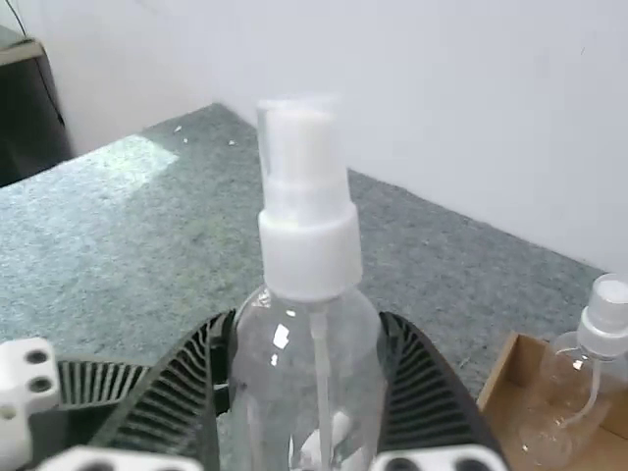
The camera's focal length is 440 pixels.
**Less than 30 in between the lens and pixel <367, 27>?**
yes

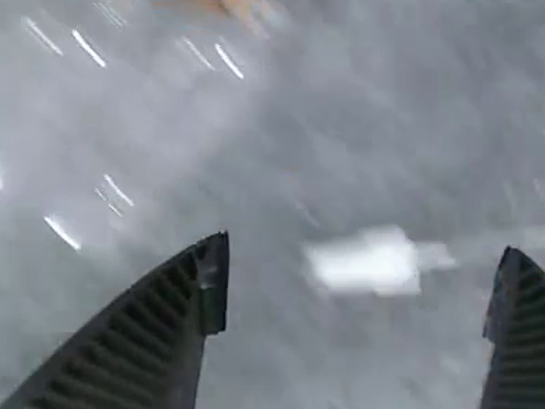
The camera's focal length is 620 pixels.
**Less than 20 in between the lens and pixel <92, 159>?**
yes

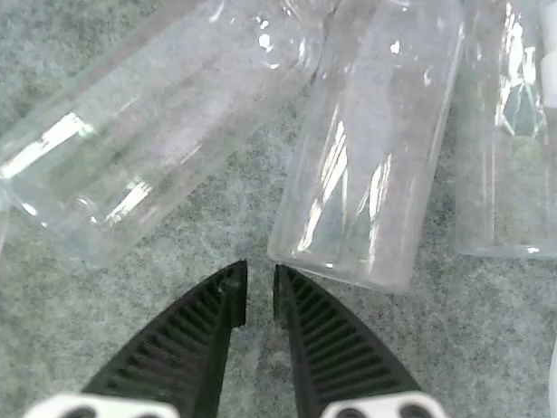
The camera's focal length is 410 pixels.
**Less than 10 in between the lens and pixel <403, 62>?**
yes

